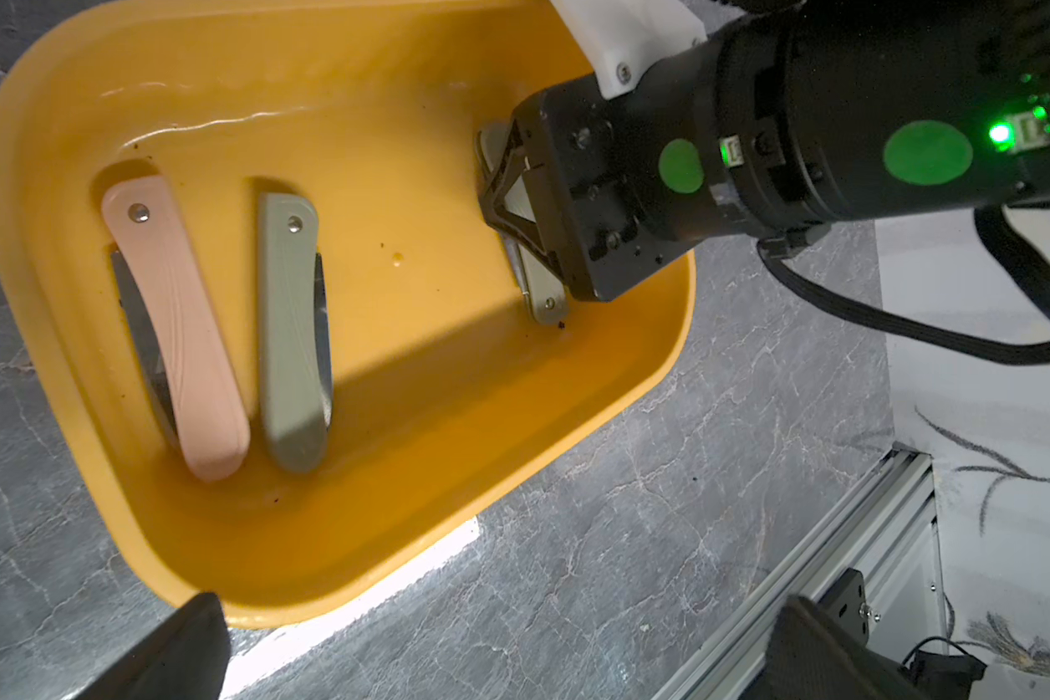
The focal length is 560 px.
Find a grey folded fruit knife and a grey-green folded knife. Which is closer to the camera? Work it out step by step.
Grey folded fruit knife: pixel (537, 294), depth ≈ 28.8 cm
Grey-green folded knife: pixel (293, 334), depth ≈ 21.3 cm
Depths: 21.3 < 28.8
Closer: grey-green folded knife
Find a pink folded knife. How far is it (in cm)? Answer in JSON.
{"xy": [177, 334], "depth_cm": 19.0}
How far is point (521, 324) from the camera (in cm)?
29.0
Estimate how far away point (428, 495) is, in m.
0.207
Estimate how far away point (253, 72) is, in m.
0.190
